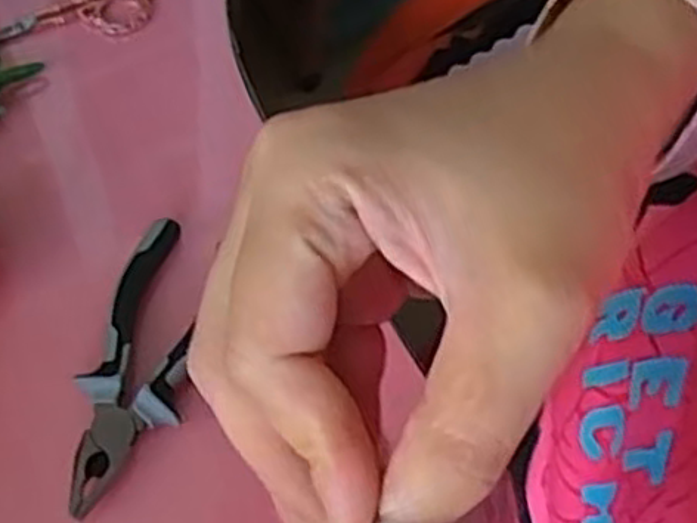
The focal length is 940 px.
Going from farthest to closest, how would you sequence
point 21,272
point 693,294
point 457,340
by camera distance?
point 21,272 > point 693,294 > point 457,340

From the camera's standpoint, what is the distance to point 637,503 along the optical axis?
0.289 metres

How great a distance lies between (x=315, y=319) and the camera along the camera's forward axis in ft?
0.595

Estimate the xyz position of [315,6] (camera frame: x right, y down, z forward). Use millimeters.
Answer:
(-47, -346, 1304)

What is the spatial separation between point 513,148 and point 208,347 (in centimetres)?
7.5

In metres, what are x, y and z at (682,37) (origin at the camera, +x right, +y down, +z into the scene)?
(0.075, -0.051, 0.224)

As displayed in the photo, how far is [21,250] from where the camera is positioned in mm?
536

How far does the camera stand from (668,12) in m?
0.228

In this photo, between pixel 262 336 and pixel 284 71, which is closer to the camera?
pixel 262 336

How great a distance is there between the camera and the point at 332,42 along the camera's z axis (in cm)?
137.5

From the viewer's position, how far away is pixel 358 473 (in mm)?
179

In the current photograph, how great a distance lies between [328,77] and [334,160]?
1.279 meters

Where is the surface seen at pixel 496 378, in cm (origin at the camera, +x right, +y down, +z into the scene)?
(2.7, 2.1, 17.4)

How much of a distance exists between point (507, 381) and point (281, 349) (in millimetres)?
42

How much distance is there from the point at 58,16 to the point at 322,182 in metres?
0.413

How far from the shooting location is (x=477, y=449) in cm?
17.3

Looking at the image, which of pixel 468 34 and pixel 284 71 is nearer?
pixel 468 34

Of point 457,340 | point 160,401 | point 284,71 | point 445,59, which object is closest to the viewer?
point 457,340

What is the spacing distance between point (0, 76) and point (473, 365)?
0.413m

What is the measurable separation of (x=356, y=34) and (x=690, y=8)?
1.181 metres

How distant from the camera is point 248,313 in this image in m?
0.180

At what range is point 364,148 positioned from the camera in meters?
0.185
